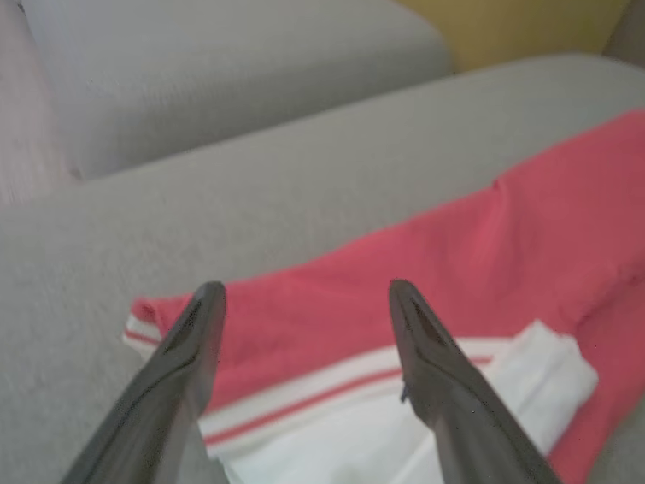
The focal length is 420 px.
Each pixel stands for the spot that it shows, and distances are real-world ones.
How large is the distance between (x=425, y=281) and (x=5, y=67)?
4.937ft

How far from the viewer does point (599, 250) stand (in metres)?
0.23

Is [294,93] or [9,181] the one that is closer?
[294,93]

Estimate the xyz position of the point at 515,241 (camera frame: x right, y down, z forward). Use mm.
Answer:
(99, 0, 219)

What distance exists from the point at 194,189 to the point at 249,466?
7.62 inches

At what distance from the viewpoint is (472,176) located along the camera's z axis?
12.06 inches

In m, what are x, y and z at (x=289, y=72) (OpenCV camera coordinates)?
(-0.043, -0.215, 0.536)

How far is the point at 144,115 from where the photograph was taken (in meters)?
0.47

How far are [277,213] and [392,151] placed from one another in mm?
116

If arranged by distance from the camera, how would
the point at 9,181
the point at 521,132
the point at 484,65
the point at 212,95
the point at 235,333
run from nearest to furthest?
the point at 235,333 → the point at 521,132 → the point at 212,95 → the point at 484,65 → the point at 9,181

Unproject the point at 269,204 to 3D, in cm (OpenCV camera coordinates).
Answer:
(-3.5, -2.4, 27.4)

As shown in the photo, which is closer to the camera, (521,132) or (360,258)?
(360,258)

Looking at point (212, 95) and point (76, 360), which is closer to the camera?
point (76, 360)

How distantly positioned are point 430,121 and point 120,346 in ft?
1.00

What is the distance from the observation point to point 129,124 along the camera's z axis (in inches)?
18.34

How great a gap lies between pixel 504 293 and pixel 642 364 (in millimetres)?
71

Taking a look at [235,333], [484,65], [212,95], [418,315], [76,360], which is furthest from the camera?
[484,65]

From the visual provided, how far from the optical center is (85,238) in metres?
0.25

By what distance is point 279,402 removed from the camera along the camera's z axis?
15.7 centimetres

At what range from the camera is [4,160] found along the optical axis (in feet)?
2.91

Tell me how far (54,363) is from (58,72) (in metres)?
0.54

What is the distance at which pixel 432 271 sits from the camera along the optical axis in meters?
0.20

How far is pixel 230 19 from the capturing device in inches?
22.15
